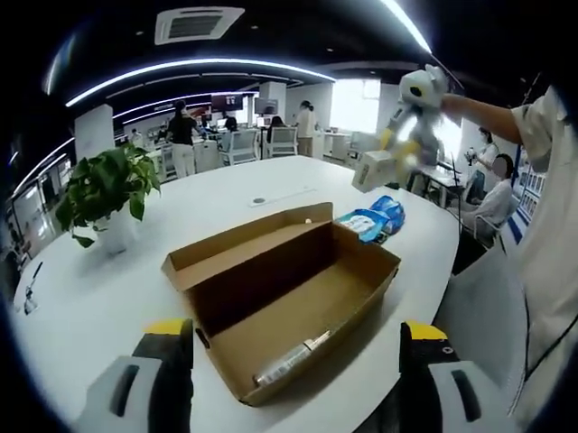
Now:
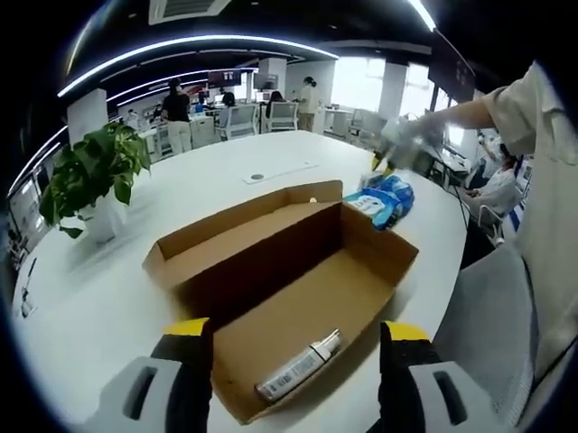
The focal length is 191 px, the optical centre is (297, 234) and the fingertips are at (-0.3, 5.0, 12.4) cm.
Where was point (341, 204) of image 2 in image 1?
[331, 223]
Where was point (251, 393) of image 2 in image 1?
[249, 383]
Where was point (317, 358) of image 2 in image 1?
[309, 354]
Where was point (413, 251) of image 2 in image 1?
[395, 260]
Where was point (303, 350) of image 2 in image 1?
[296, 346]
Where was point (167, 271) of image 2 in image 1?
[178, 279]
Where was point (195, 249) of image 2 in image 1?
[203, 262]
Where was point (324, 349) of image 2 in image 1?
[316, 346]
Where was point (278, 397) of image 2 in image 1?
[274, 385]
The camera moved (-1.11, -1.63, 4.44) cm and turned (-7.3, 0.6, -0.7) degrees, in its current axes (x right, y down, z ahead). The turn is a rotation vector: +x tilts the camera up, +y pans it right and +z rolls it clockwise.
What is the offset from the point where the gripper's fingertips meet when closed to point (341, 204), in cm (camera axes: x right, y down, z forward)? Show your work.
Match in image 1: (331, 223)
Lens distortion: too large to triangulate
Depth ≈ 31.0 cm
Right of the camera ≈ 7.3 cm
Down from the camera ≈ -5.1 cm
From the fingertips = (right, down, depth) - fingertips = (7.3, -5.1, 31.0) - (-0.3, 5.0, 12.4) = (7.6, -10.1, 18.6) cm
Between the fingers? no
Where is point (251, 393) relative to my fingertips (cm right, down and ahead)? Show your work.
Match in image 1: (249, 383)
Lens distortion: too large to triangulate
Depth ≈ 15.9 cm
Right of the camera ≈ -5.4 cm
Down from the camera ≈ 18.5 cm
From the fingertips = (right, down, depth) - fingertips = (-5.4, 18.5, 15.9) - (-0.3, 5.0, 12.4) = (-5.1, 13.5, 3.5) cm
Between the fingers? no
